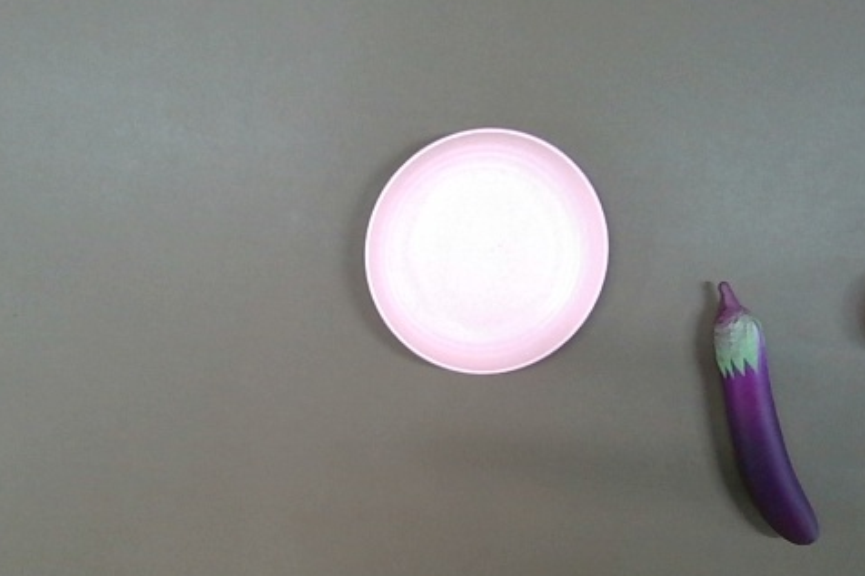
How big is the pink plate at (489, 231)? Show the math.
Actual span ≈ 19.9 cm
Edge pixels: (487, 129), (487, 373)
Apparent span = 373 - 129 = 244 px
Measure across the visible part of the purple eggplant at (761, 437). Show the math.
Actual span ≈ 24.2 cm
Edge pixels: (718, 287), (791, 540)
Apparent span = sqrt((791 - 718)^2 + (540 - 287)^2) = 263 px
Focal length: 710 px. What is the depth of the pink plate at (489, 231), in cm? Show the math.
Depth = focal length * actual span / apparent span = 710 * 19.9 / 244 = 57.9 cm
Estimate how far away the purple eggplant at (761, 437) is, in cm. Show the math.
Depth = focal length * actual span / apparent span = 710 * 24.2 / 263 = 65.3 cm
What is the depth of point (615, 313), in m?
0.609
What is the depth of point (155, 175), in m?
0.598
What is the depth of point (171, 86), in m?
0.580
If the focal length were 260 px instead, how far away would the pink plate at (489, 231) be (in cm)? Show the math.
Depth = focal length * actual span / apparent span = 260 * 19.9 / 244 = 21.2 cm
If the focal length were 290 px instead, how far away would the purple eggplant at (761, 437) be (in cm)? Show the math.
Depth = focal length * actual span / apparent span = 290 * 24.2 / 263 = 26.7 cm
